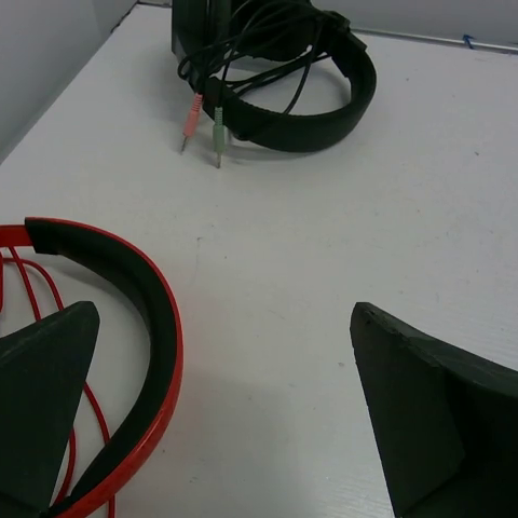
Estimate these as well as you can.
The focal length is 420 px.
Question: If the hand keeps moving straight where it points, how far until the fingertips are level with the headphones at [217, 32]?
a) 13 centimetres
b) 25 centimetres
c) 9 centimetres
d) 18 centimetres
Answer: b

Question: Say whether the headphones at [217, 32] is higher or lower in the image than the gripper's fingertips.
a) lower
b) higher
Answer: b

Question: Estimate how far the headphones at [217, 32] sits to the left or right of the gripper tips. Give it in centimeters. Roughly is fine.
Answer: 1 centimetre left.

